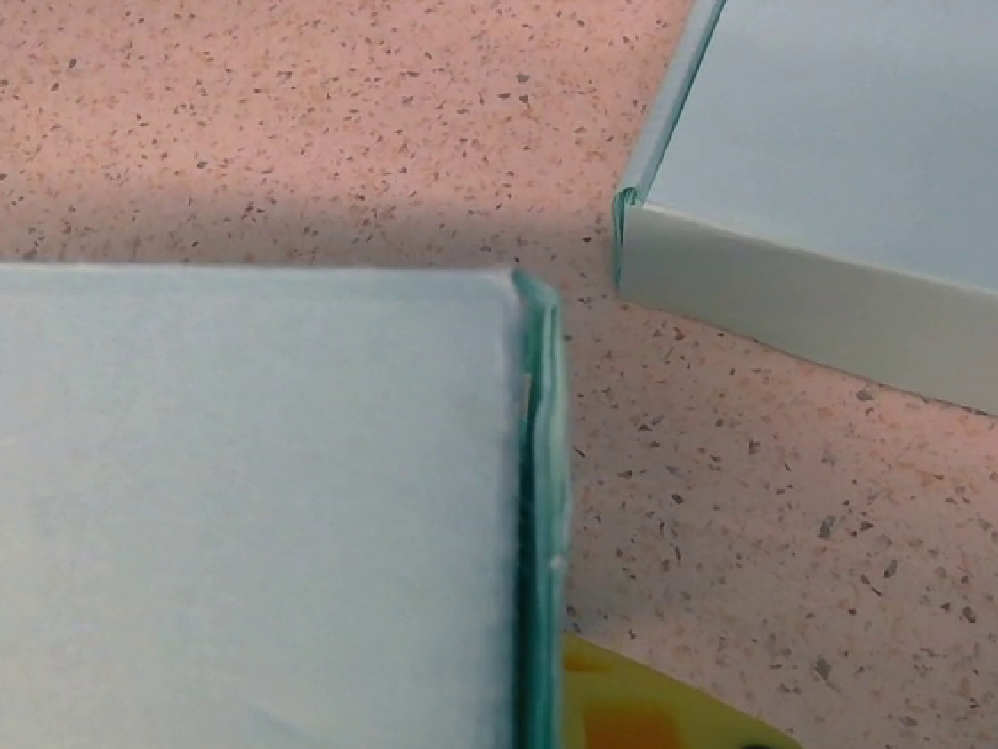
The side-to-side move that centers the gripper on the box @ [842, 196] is 7.1 cm to the right.
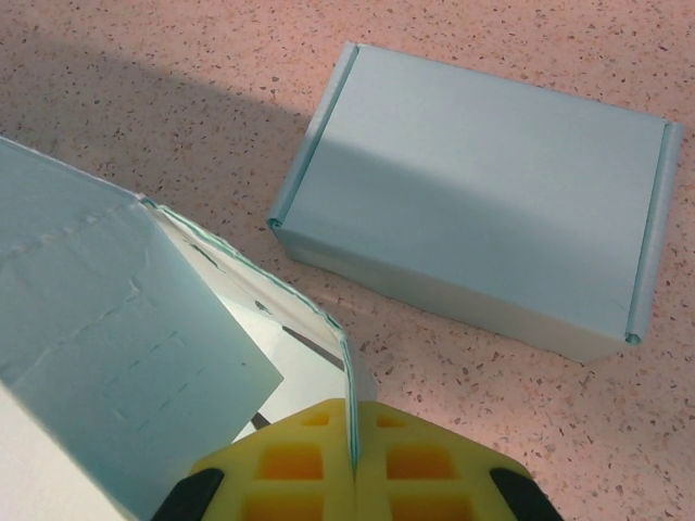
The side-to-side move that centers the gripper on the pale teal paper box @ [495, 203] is 5.8 cm to the right.
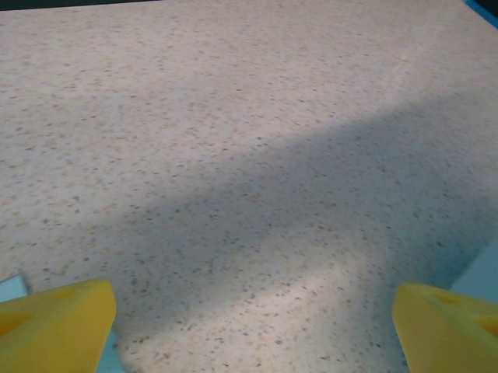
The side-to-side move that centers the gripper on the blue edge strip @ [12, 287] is 16.0 cm to the left.
